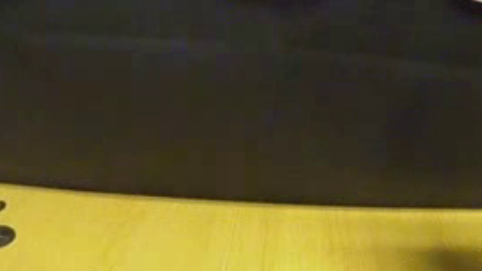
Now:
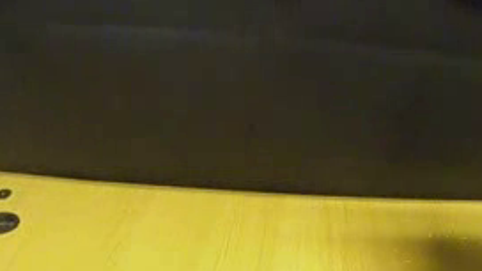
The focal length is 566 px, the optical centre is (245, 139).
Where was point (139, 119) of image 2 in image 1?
[137, 131]
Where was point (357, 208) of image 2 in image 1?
[359, 218]
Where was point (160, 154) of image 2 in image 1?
[159, 166]
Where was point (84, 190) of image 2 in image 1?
[80, 202]
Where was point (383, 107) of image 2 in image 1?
[387, 117]
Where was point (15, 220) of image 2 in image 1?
[10, 233]
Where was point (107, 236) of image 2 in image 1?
[106, 250]
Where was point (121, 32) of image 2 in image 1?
[119, 43]
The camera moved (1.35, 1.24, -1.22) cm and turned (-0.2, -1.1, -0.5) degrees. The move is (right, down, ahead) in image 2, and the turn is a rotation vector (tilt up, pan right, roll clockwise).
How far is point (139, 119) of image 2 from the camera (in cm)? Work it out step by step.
Same point in image 1: (137, 131)
Lens distortion: small
Corrected for the turn = (137, 131) rotated by (0.2, 1.1, 0.5) degrees = (148, 128)
Disparity in x = 148 − 139 = 9 px, too small to triangulate
Depth by eye ≈ 63.4 cm
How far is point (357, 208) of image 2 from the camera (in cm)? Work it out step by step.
Same point in image 1: (359, 218)
Lens distortion: too large to triangulate
Depth by eye ≈ 69.1 cm
